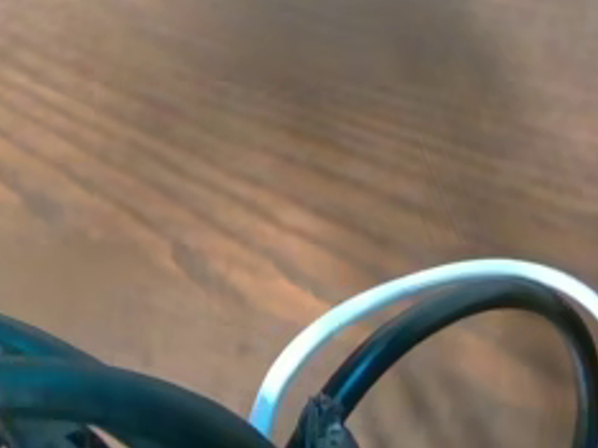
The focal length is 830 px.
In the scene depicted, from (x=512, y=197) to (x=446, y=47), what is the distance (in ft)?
0.251

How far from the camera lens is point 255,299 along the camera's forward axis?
316mm

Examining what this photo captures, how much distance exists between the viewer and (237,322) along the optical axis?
314 mm

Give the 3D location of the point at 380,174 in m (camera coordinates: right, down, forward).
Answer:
(0.031, -0.020, 0.329)

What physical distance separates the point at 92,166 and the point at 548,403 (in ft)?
0.694

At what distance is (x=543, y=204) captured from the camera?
0.307 metres

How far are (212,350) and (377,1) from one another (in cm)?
17.1

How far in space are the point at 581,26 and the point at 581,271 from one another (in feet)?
0.352

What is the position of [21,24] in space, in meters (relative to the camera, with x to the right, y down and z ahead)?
(-0.144, -0.104, 0.418)

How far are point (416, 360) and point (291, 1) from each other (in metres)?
0.180

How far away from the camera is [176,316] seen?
0.320 m

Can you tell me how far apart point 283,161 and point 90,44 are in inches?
5.05

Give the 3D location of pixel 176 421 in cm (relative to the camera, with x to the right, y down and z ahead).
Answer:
(-1.1, 1.7, 7.3)

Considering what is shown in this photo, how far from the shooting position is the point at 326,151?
0.339 m

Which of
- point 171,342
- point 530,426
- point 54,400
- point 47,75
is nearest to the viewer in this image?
point 54,400

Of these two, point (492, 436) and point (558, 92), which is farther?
point (558, 92)

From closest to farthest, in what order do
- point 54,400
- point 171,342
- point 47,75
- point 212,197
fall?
point 54,400 < point 171,342 < point 212,197 < point 47,75

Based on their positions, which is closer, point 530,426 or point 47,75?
point 530,426

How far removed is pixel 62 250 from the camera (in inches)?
13.68

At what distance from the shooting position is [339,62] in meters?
0.358

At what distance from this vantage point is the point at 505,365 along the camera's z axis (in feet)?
0.933

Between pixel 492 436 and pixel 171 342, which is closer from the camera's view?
pixel 492 436

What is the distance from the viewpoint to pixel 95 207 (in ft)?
1.159
